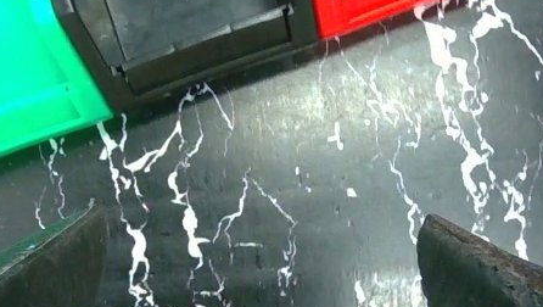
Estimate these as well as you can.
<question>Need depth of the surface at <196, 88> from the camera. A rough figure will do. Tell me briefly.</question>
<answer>That's 0.32 m.</answer>
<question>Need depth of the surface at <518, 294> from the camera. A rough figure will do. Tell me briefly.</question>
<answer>That's 0.09 m.</answer>
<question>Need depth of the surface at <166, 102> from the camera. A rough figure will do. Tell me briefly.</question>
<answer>That's 0.32 m.</answer>
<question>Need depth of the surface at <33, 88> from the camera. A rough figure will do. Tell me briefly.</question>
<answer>That's 0.32 m.</answer>
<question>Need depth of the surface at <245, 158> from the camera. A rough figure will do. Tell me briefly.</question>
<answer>That's 0.32 m.</answer>
